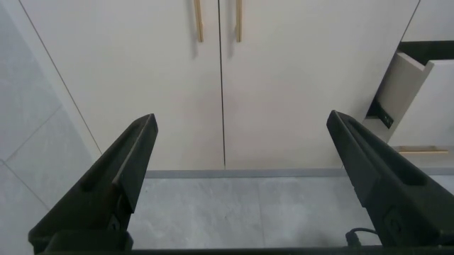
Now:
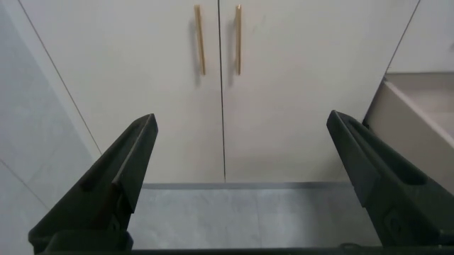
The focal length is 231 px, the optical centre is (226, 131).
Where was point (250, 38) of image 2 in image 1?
[251, 1]
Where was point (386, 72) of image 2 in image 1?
[399, 42]
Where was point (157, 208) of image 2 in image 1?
[153, 197]
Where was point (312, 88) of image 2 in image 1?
[318, 60]
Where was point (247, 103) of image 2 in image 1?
[248, 78]
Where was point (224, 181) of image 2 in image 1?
[224, 168]
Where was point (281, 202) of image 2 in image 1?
[283, 191]
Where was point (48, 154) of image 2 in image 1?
[32, 132]
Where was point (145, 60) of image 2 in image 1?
[137, 28]
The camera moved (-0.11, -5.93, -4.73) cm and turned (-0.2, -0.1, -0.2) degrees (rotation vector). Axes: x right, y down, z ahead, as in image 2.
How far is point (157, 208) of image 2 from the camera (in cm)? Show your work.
Same point in image 1: (153, 197)
Lens distortion: small
Without the rotation = (153, 197) rotated by (0.2, 0.1, 0.2) degrees = (153, 196)
Parallax in y = 196 − 208 = -12 px
Pixels from centre = 196 − 131 = 65 px
Depth = (focal length × move down − pixels from centre × move ahead) ÷ parallax = (231 × (-5.93) − 65 × (-4.73)) ÷ (-12) = (-1369.83 − (-307.45)) ÷ (-12) = -1062.38 ÷ (-12) = 88.5 cm
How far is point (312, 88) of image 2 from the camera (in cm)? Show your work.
Same point in image 1: (318, 60)
Lens distortion: small
Without the rotation = (318, 60) rotated by (0.2, 0.1, 0.2) degrees = (319, 59)
Parallax in y = 59 − 88 = -29 px
Pixels from centre = 59 − 131 = -72 px
Depth = (focal length × move down − pixels from centre × move ahead) ÷ parallax = (231 × (-5.93) − (-72) × (-4.73)) ÷ (-29) = (-1369.83 − 340.56) ÷ (-29) = -1710.39 ÷ (-29) = 59.0 cm
